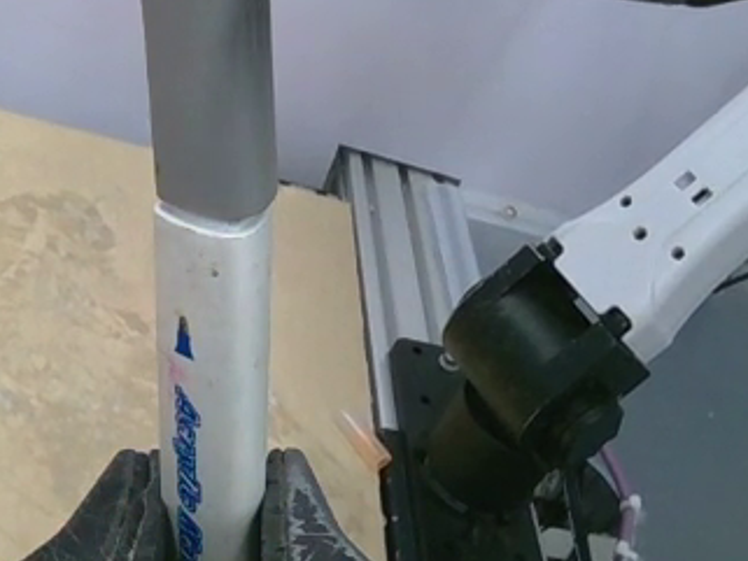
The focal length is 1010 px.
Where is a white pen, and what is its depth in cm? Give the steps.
Pixel: (213, 436)
Edge pixels: (157, 348), (268, 344)
Apparent size = √((268 − 157)² + (348 − 344)²) = 111 px
Actual size ≈ 1.2 cm
Depth = focal length × actual size ÷ apparent size = 1010 × 1.2 ÷ 111 = 10.9 cm
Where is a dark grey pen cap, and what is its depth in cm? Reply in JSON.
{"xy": [208, 50], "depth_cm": 9.1}
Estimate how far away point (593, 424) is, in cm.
45.9
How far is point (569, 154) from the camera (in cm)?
76.4
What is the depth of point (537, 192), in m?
0.79
